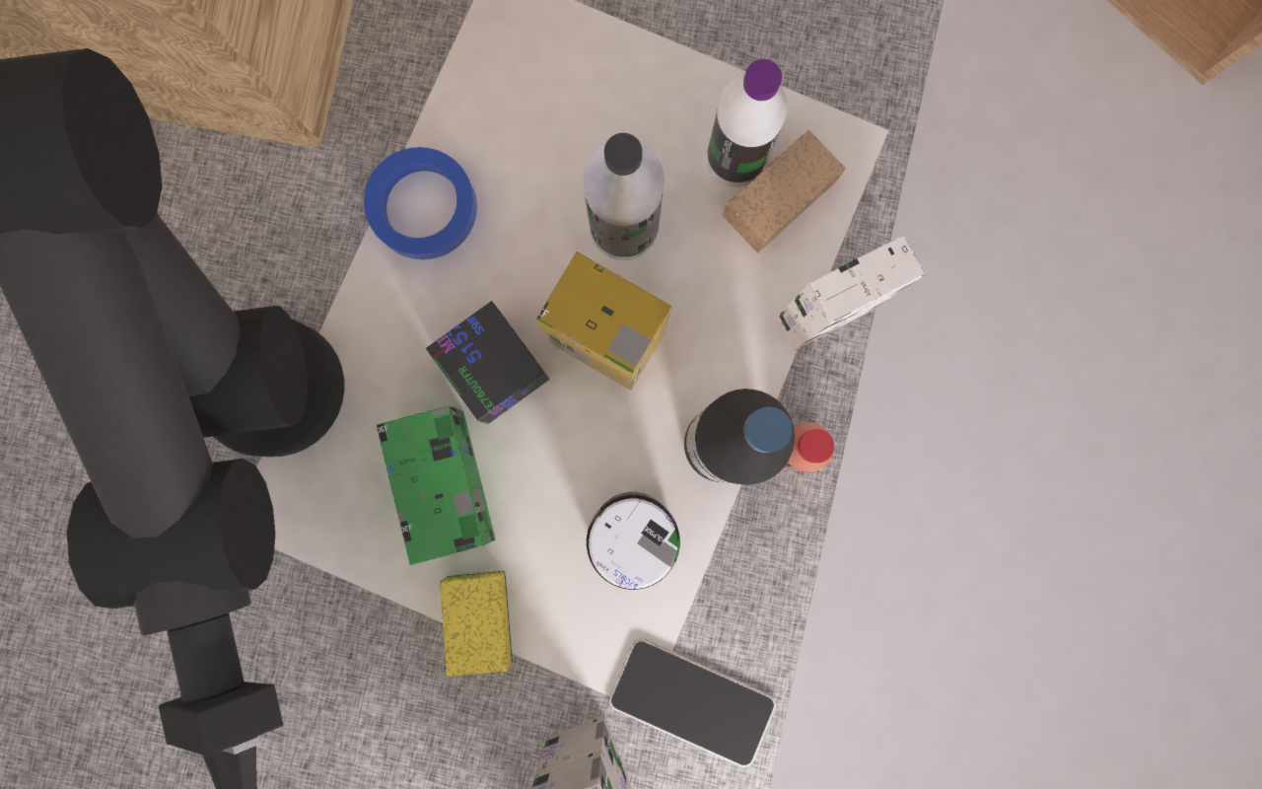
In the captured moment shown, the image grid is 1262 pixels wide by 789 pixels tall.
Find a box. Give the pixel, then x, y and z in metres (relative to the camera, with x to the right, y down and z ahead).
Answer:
[603, 321], at (-0.023, -0.061, 0.748)

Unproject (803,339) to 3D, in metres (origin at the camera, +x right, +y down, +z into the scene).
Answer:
(0.162, -0.052, 0.846)

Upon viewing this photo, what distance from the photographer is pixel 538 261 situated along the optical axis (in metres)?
0.908

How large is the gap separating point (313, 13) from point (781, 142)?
0.471m

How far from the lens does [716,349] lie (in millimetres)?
901

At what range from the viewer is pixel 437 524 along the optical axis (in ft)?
2.651

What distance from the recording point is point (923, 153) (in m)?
1.677

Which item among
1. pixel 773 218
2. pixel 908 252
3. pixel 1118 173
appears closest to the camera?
pixel 908 252

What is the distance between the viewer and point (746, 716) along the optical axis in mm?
861

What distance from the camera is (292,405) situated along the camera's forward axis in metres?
0.774

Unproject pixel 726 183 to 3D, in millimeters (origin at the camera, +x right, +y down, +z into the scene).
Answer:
(97, -214, 910)

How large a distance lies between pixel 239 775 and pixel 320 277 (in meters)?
0.467

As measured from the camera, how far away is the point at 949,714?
1.587 metres

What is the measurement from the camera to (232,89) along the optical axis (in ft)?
2.591

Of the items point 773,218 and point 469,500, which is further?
point 773,218

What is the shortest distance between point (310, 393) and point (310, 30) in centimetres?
34.2

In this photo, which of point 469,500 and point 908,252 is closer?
point 908,252

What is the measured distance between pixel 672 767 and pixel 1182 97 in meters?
1.588
